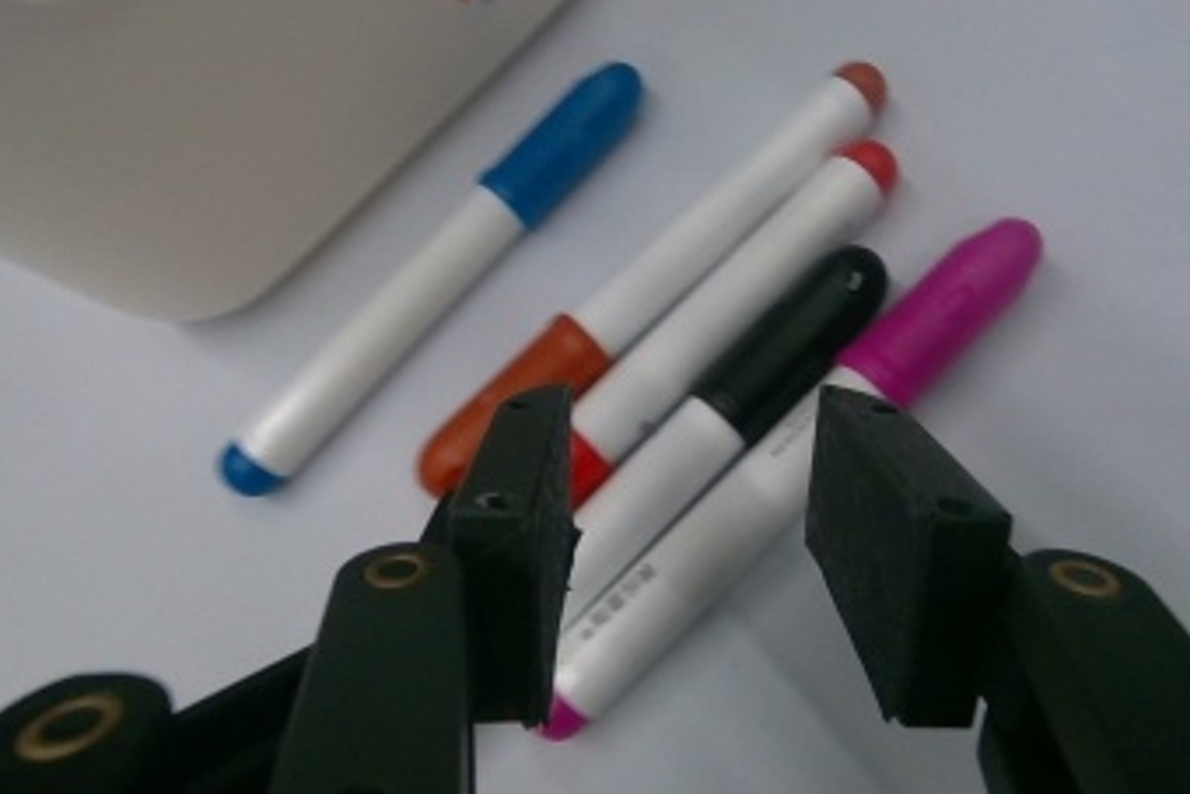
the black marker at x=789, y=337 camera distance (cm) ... 15.2
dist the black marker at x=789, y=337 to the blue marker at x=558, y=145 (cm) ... 7.4
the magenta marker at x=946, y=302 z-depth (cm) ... 14.8
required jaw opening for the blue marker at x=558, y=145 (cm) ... 1.4
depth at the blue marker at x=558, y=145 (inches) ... 7.1
